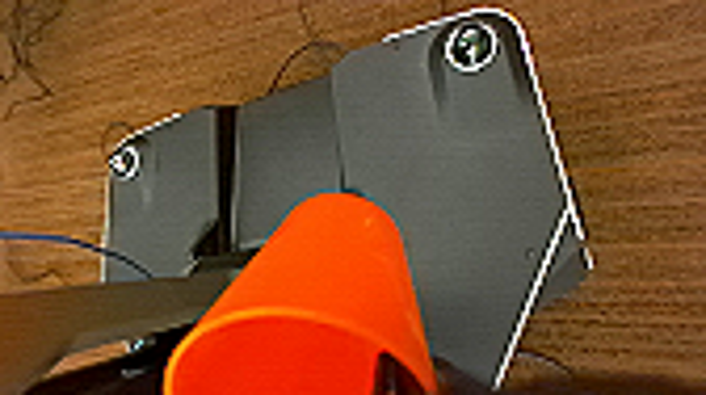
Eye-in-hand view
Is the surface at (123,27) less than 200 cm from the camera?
Yes.
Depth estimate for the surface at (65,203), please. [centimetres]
Roughly 93.3 cm.
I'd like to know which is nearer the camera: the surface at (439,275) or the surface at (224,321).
The surface at (224,321).
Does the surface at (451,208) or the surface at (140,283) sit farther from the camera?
The surface at (451,208).
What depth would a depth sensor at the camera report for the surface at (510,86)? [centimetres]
Roughly 40.4 cm.
